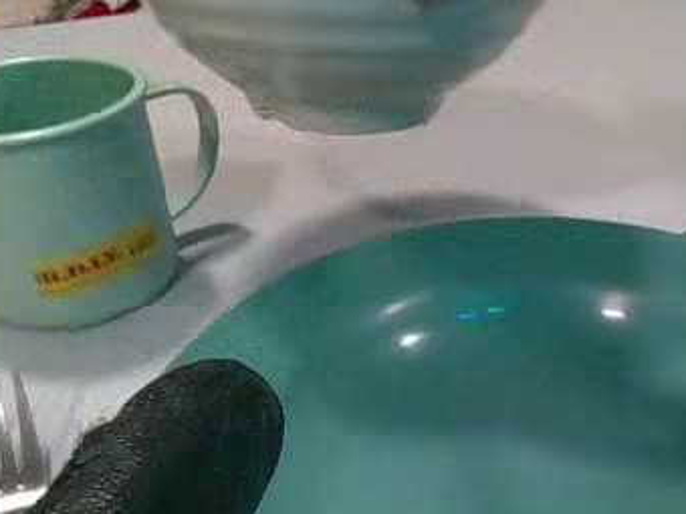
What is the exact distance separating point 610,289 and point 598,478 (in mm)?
79

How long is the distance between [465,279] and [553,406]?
0.193 feet

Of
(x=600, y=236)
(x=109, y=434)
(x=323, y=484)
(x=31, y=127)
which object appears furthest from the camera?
(x=31, y=127)

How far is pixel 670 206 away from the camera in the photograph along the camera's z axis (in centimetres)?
36.4

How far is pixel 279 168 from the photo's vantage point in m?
0.422

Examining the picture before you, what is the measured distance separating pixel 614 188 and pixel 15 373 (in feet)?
0.867

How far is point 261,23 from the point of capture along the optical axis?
0.235 metres

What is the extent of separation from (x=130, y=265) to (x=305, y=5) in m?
0.131

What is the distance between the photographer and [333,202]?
38.8 cm

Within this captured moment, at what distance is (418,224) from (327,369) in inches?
4.85

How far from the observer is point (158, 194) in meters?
0.326

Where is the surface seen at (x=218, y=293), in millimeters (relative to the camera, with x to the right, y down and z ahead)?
(-48, 15, 332)

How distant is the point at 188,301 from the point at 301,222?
0.229 ft

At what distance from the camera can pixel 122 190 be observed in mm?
304

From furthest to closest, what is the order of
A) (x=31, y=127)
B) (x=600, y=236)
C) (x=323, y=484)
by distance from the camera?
(x=31, y=127) → (x=600, y=236) → (x=323, y=484)

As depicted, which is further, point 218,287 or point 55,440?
point 218,287

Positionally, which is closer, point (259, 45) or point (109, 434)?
point (109, 434)

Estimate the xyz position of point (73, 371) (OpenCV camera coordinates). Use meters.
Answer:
(-0.092, 0.041, 0.298)

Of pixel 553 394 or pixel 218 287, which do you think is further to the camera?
pixel 218 287

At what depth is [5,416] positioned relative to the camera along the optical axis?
27.2 centimetres

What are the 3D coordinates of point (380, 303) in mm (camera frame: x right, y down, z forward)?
(13, 16, 278)

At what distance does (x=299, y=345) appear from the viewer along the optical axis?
0.857 ft

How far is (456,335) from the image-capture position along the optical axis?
276 millimetres
